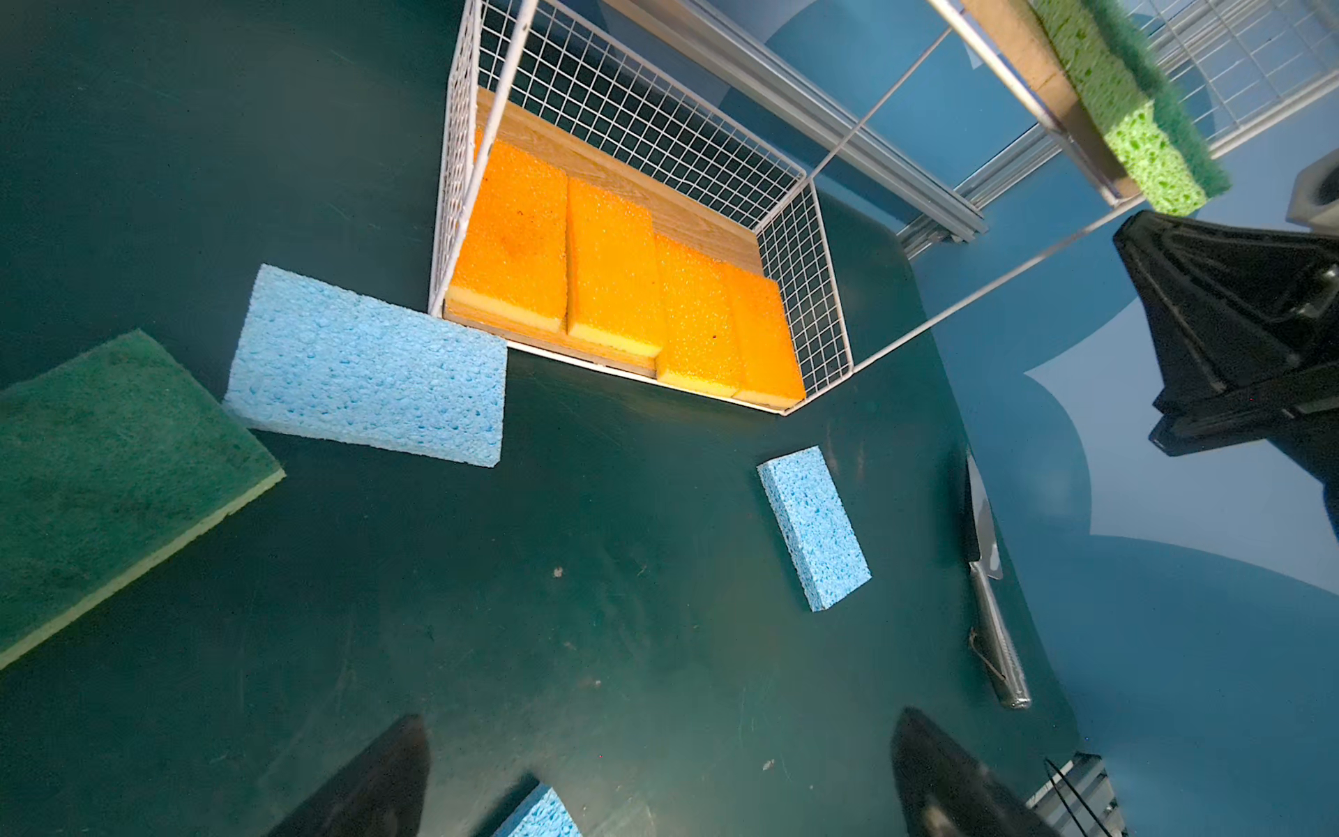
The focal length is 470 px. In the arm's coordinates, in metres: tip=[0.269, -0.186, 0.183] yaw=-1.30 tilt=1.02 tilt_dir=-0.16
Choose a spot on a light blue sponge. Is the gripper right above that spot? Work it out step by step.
Light blue sponge: at (546, 809)
Going straight down, the gripper lands at: (465, 687)
Gap right in the image ≈ 0.040 m
Gap up in the image ≈ -0.048 m
Image right, in the arm's axes = (cos(yaw), sin(yaw)) = (cos(-1.30), sin(-1.30)) = (0.267, -0.964)
Image up, in the arm's axes = (-sin(yaw), cos(yaw)) = (0.964, 0.267)
Move = gap right × image right + gap up × image up = 0.040 × (0.267, -0.964) + (-0.048) × (0.964, 0.267) = (-0.036, -0.051) m
Target = tip + move = (0.269, -0.186) + (-0.036, -0.051) = (0.233, -0.237) m
Length of the move = √((-0.036)² + (-0.051)²) = 0.062 m
Lined up (within 0.02 m)? 0.062 ≥ 0.02, so no
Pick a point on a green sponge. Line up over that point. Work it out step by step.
Green sponge: at (127, 460)
Going straight down, the gripper lands at: (465, 687)
Gap right in the image ≈ -0.138 m
Gap up in the image ≈ 0.077 m
Image right, in the arm's axes = (cos(yaw), sin(yaw)) = (cos(-1.30), sin(-1.30)) = (0.267, -0.964)
Image up, in the arm's axes = (-sin(yaw), cos(yaw)) = (0.964, 0.267)
Move = gap right × image right + gap up × image up = -0.138 × (0.267, -0.964) + 0.077 × (0.964, 0.267) = (0.037, 0.154) m
Target = tip + move = (0.269, -0.186) + (0.037, 0.154) = (0.306, -0.032) m
Length of the move = √(0.037² + 0.154²) = 0.158 m
Lined up before moving (within 0.02 m)? 0.158 ≥ 0.02, so no
